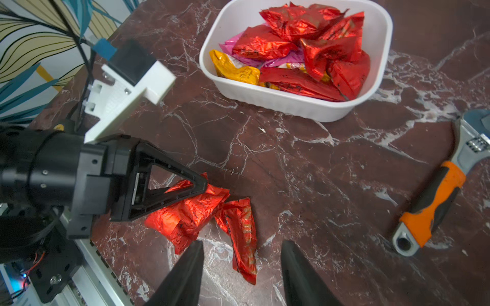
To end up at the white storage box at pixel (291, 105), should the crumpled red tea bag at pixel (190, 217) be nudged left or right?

right

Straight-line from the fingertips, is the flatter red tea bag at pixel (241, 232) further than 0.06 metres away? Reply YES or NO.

YES

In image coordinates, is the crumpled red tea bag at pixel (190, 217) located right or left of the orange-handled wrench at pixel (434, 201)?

left

